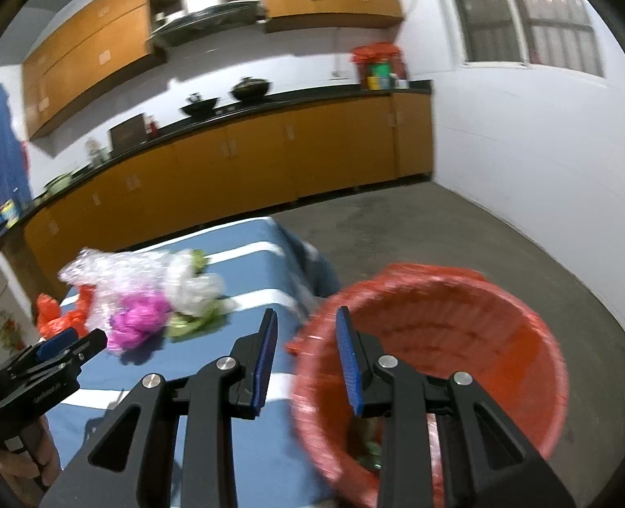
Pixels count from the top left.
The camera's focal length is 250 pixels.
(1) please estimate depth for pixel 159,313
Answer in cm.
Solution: ~27.8 cm.
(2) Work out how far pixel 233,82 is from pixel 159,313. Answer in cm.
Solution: ~212.0 cm.
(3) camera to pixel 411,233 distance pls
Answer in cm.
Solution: ~133.6 cm.
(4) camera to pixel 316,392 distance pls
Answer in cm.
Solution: ~20.2 cm.
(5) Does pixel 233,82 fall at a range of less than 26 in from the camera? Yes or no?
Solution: No.
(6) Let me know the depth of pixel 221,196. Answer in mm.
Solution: ~1648 mm.
